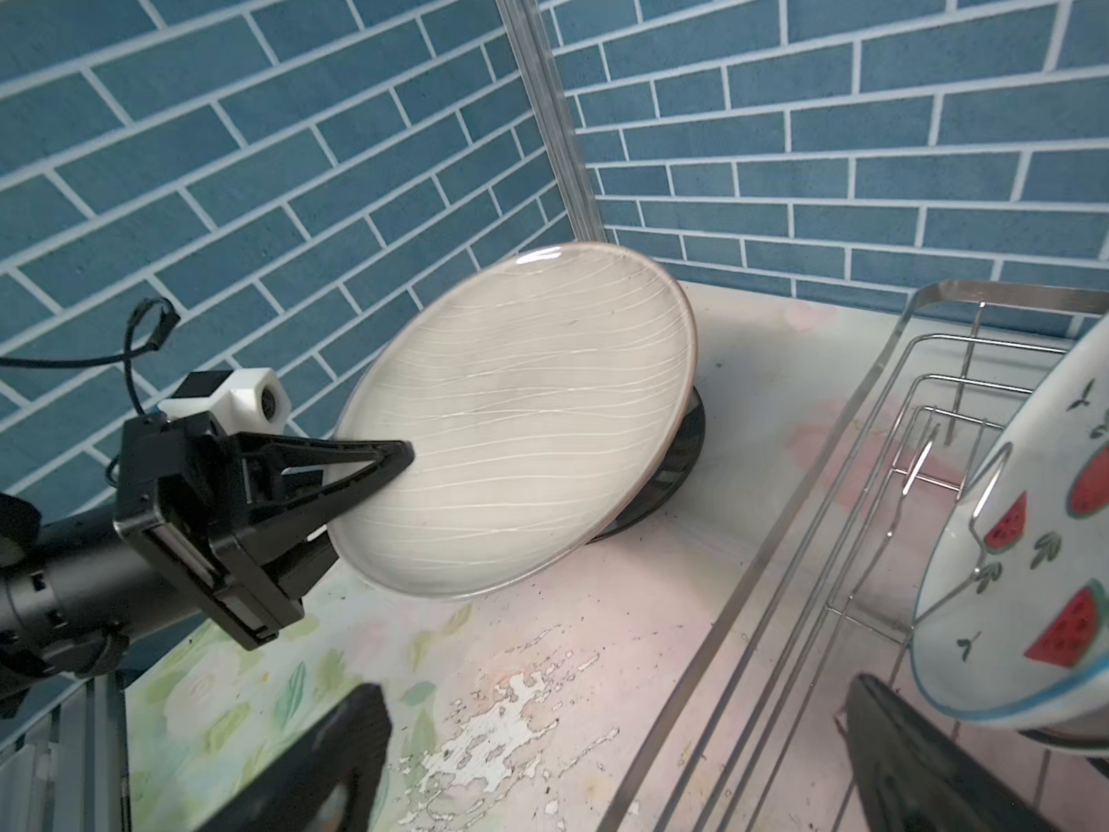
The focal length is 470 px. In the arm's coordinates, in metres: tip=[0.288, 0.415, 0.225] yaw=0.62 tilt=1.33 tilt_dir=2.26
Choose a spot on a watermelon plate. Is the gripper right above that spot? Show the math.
Watermelon plate: at (1098, 518)
Going straight down, the gripper lands: below the image
Error right in the image: about 0.171 m
Error up in the image: about 0.077 m
Image right, in the arm's axes = (cos(yaw), sin(yaw)) = (cos(0.62), sin(0.62)) = (0.814, 0.581)
Image up, in the arm's axes = (-sin(yaw), cos(yaw)) = (-0.581, 0.814)
Move = error right * image right + error up * image up = 0.171 * (0.814, 0.581) + 0.077 * (-0.581, 0.814) = (0.094, 0.162) m
Target = tip + move = (0.288, 0.415) + (0.094, 0.162) = (0.382, 0.577) m
Distance to move = sqrt(0.094^2 + 0.162^2) = 0.187 m
Lined up (within 0.02 m)? 0.187 >= 0.02, so no
